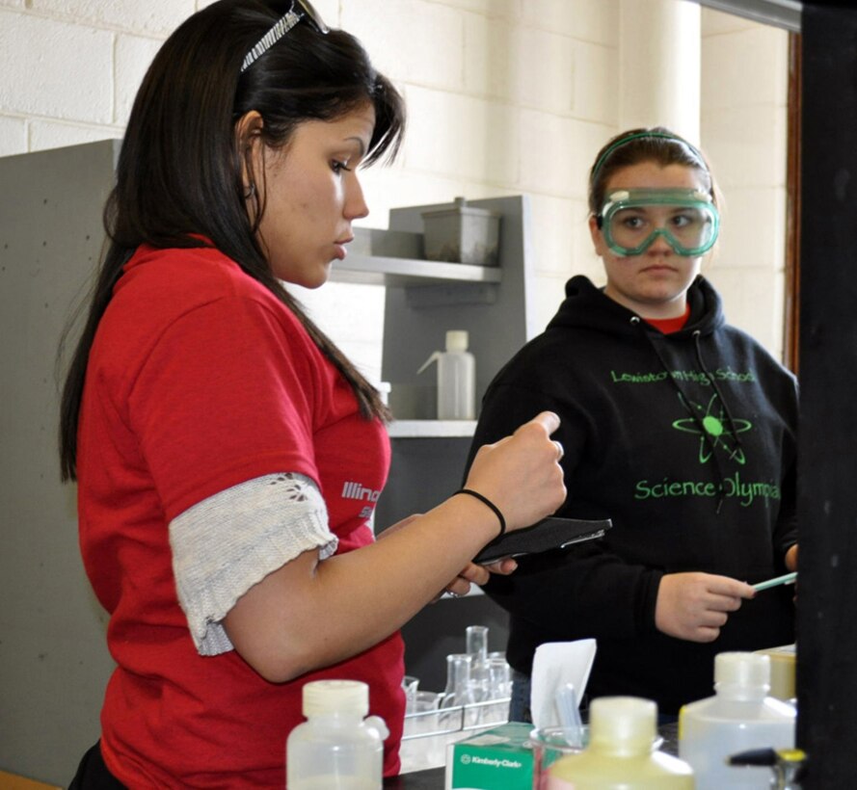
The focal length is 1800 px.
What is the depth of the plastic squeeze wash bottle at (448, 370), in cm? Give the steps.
Endpoints: (448, 331), (448, 421)
True span ~ 15.0 cm
Span in pixels = 421 - 331 = 90 px
Depth = focal length * true span / span in pixels = 1800 * 15.0 / 90 = 300.0 cm
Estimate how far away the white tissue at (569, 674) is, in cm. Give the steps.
Endpoints: (556, 641), (556, 726)
True span ~ 6.6 cm
Span in pixels = 726 - 641 = 85 px
Depth = focal length * true span / span in pixels = 1800 * 6.6 / 85 = 139.8 cm
